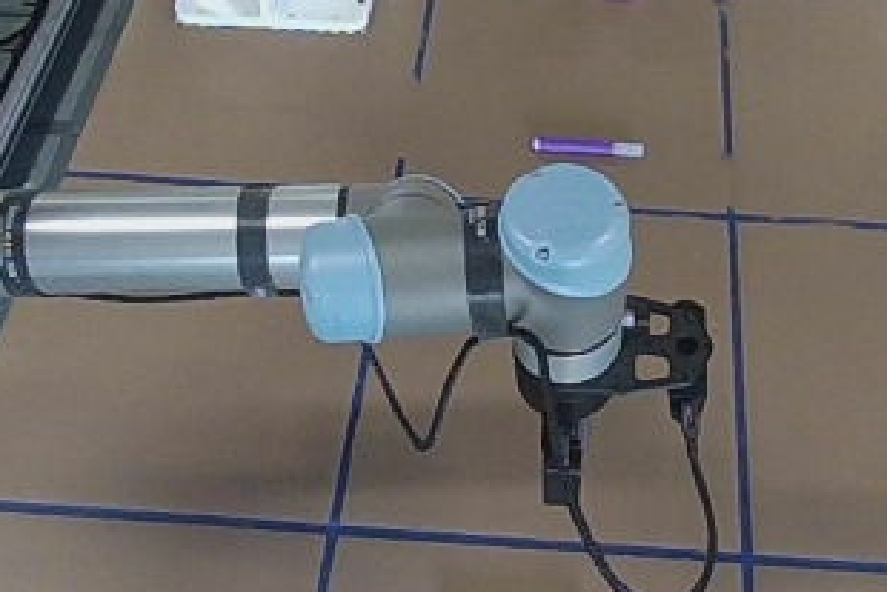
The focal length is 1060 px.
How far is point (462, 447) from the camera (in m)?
1.07
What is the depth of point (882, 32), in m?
1.42
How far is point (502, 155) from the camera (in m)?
1.30
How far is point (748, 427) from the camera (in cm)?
108.7
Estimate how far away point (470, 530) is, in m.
1.02
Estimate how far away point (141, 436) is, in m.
1.08
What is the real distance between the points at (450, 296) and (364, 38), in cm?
86.6
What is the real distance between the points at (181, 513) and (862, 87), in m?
0.95
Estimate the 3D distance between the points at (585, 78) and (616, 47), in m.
0.07
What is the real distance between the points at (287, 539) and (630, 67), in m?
0.72
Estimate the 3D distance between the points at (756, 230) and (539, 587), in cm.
48.5
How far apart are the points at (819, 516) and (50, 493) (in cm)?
75.9
